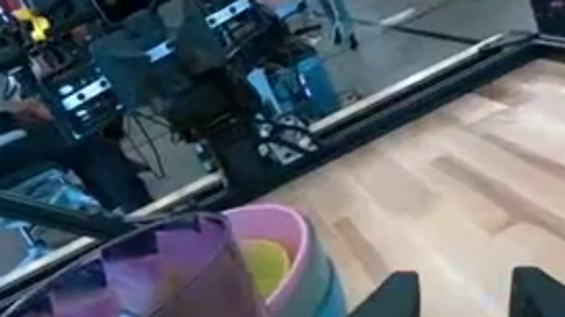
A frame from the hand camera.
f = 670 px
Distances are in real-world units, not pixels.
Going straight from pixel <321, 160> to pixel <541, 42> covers 11.9 inches.
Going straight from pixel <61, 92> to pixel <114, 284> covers 14.2 inches.
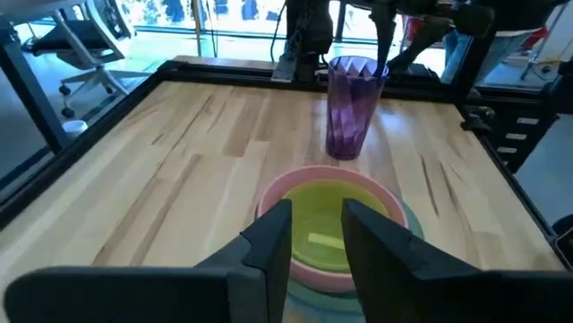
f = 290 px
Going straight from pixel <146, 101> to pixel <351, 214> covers 26.7 inches.
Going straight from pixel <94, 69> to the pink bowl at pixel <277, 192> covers 93.5 inches.
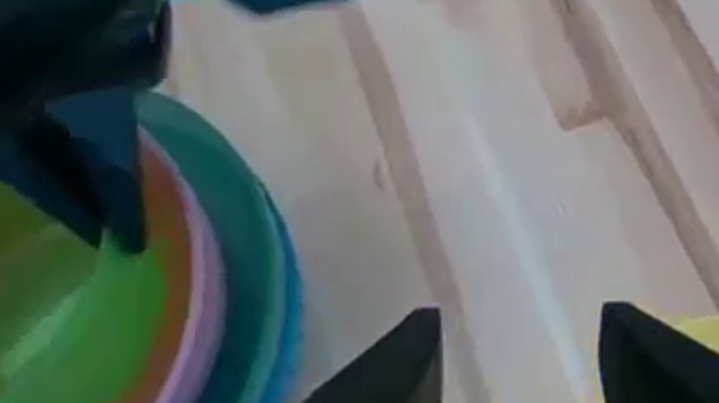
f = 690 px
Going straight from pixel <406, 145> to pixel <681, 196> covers 5.5 inches.
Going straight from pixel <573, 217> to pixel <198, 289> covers 7.0 inches.
